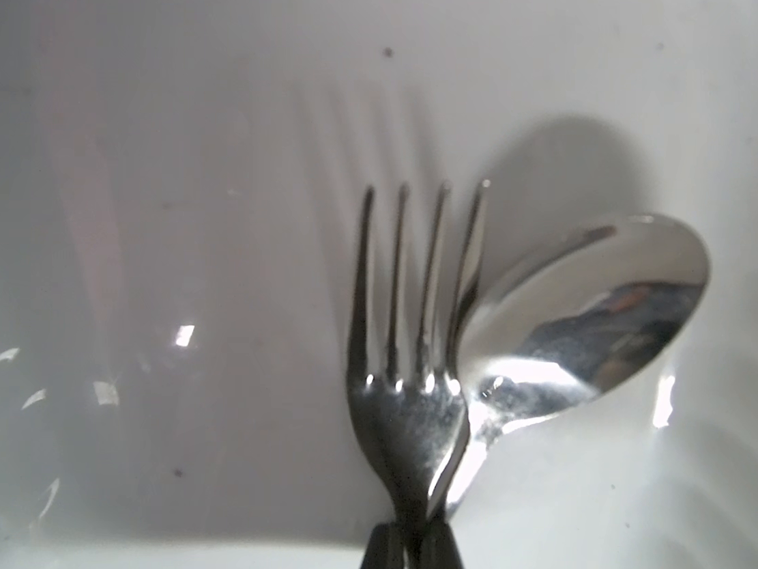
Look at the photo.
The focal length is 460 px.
To get to the spoon at [583, 313], must the fork at [406, 405] move right or left in the picture?
Answer: right
To head to the spoon at [583, 313], should the fork at [406, 405] move down or up in the image?
Answer: up
